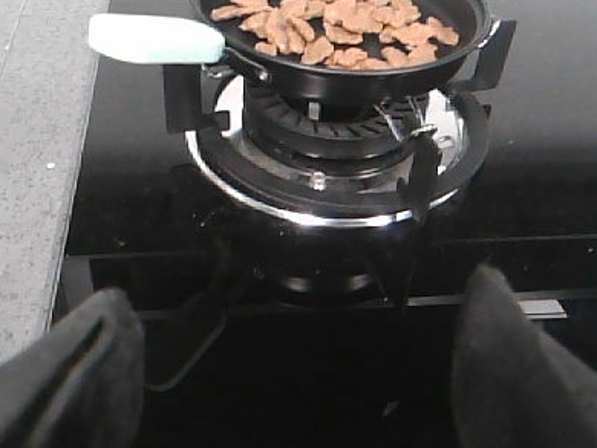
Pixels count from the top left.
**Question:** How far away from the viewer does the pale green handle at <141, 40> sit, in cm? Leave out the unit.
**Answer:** 29.9

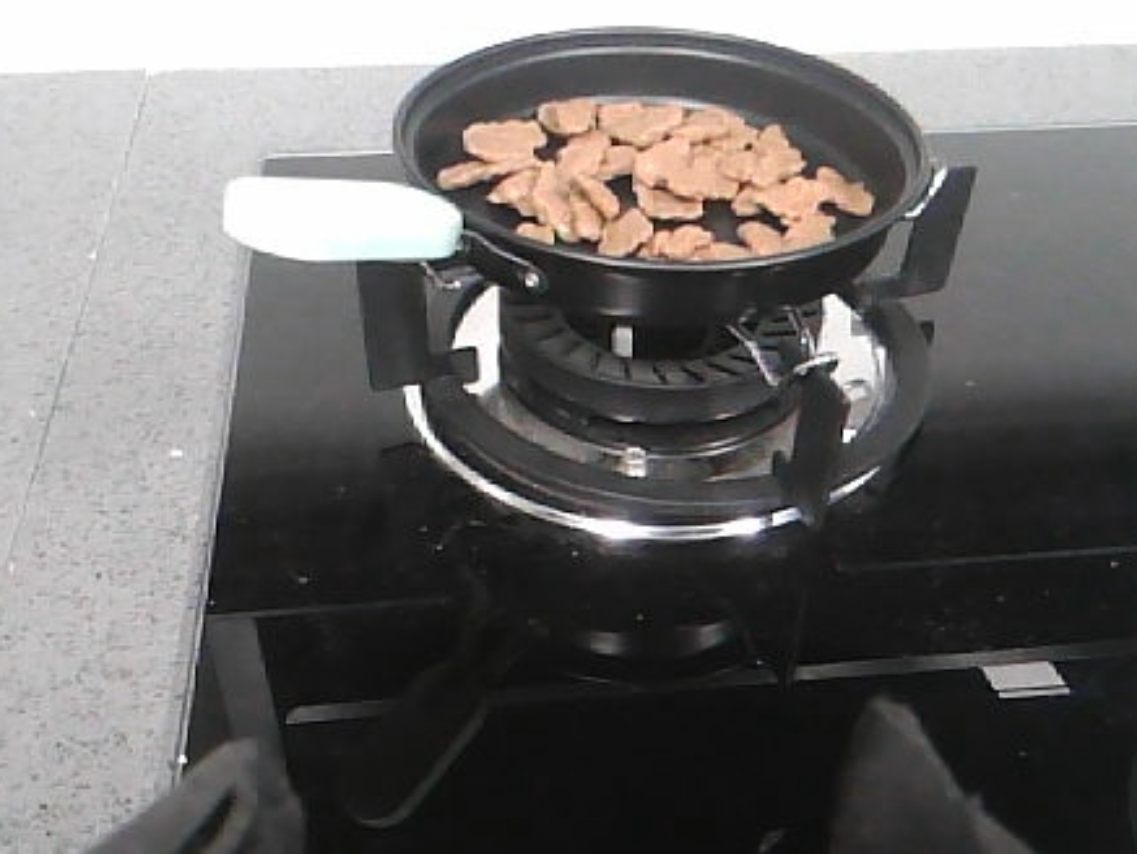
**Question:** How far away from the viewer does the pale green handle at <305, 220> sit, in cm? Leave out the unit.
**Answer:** 29.2

